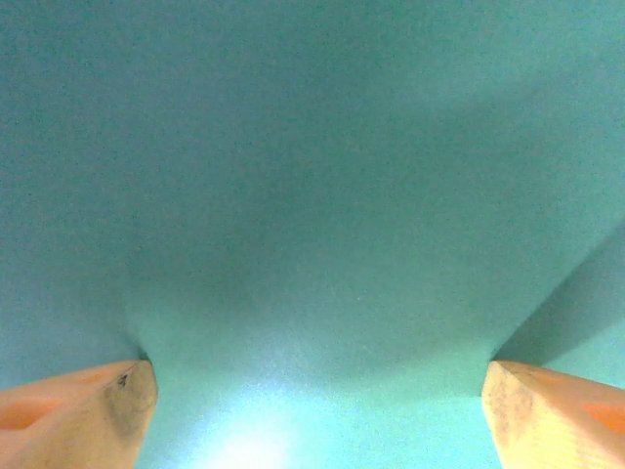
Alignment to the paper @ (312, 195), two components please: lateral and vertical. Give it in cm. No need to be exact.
left 0 / up 4
